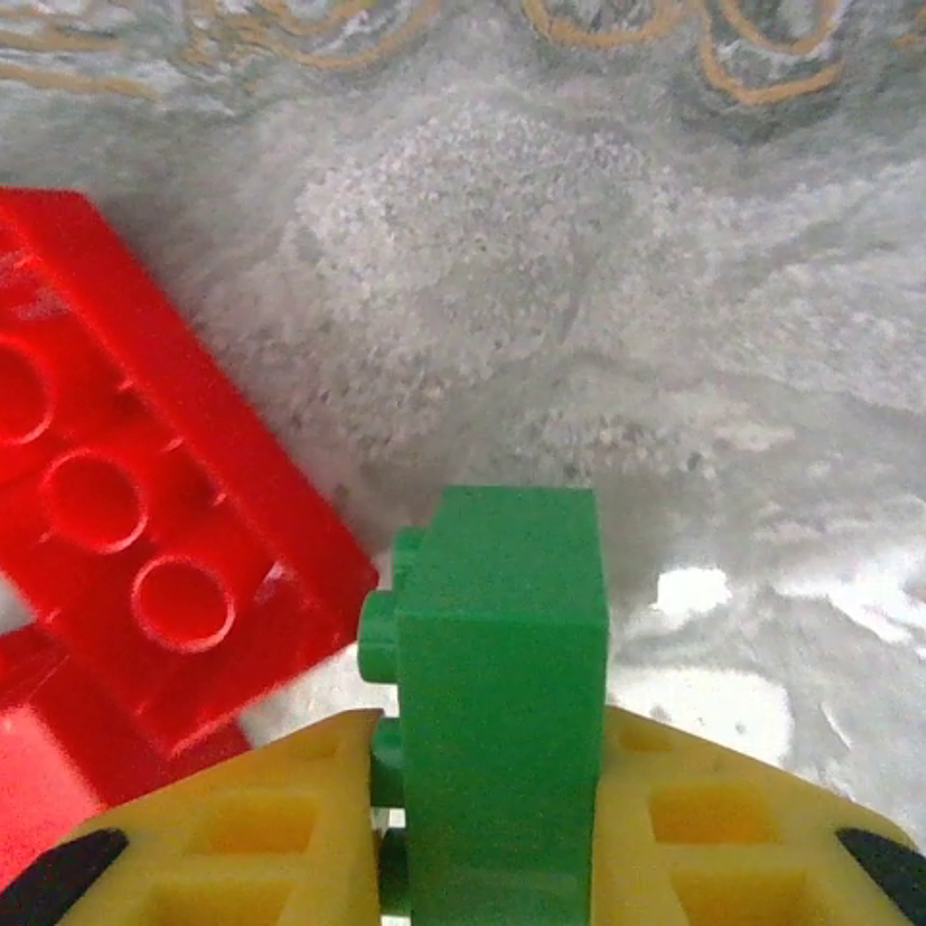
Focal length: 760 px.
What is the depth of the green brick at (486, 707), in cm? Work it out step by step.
True span ≈ 1.9 cm
Opposite edges: (400, 707), (602, 707)
Span in the image = 602 - 400 = 202 px
Distance from the camera = focal length · true span / span in the image = 760 · 1.9 / 202 = 7.1 cm
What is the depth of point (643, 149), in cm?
9.3
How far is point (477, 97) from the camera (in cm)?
9.2
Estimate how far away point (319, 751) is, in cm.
8.0
